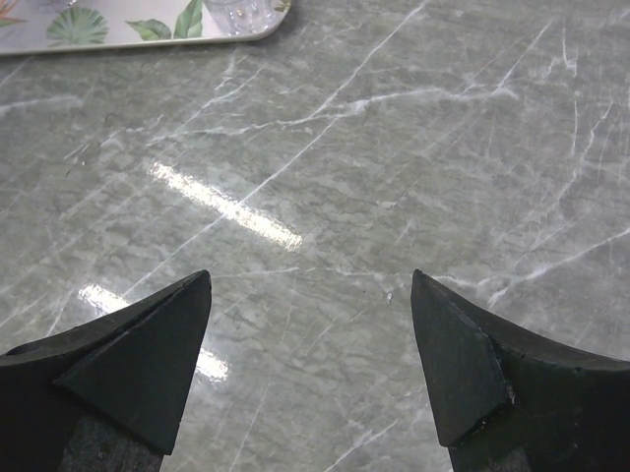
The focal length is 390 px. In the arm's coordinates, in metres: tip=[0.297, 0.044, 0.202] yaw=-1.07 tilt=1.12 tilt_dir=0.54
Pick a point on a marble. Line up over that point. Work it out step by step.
Marble: at (338, 154)
Where the gripper would land: (337, 308)
Error right in the image ≈ 0.002 m
Error up in the image ≈ 0.144 m
Image right, in the arm's axes = (cos(yaw), sin(yaw)) = (cos(-1.07), sin(-1.07)) = (0.480, -0.877)
Image up, in the arm's axes = (-sin(yaw), cos(yaw)) = (0.877, 0.480)
Move = error right × image right + error up × image up = 0.002 × (0.480, -0.877) + 0.144 × (0.877, 0.480) = (0.127, 0.067) m
New position = tip + move = (0.297, 0.044) + (0.127, 0.067) = (0.424, 0.111) m
Length of the move = √(0.127² + 0.067²) = 0.144 m
Lined up already (within 0.02 m)? 0.144 ≥ 0.02, so no
